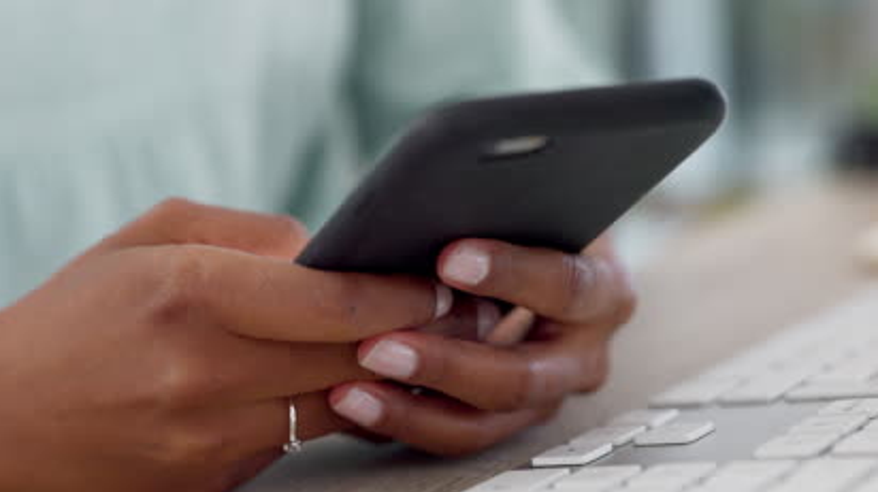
[request] Length of the straight line joining point (433, 361) and the black smartphone at pixel (518, 173) (centimeters)? A rough figure will do. Don't use digits.
[reply] Seven centimetres
[request] From the camera, how far is point (433, 361) (centimeters)? A rough figure will do. Don't use digits.
[reply] Fifty-six centimetres
[request] How far do you reckon point (231, 263) is from point (163, 307) (centimeters)? A rough figure will do. Don't use digits.
[reply] Two centimetres
[request] how far away is the black smartphone from the camera in this shot
In centimeters, please. A rough figure will do. Don't use digits.
[reply] Fifty-two centimetres
[request] Find the distance between point (163, 307) and the camera. In centimeters, please. A rough figure will do. Don't use digits.
[reply] Fifty-three centimetres
[request] Could you estimate how far point (599, 111) is from the camera (centimeters)? A rough figure will do. Don't use digits.
[reply] Fifty centimetres
[request] Along the viewing direction, how far away is point (231, 263) (centimeters)? A rough figure will do. Don't use digits.
[reply] Fifty-three centimetres
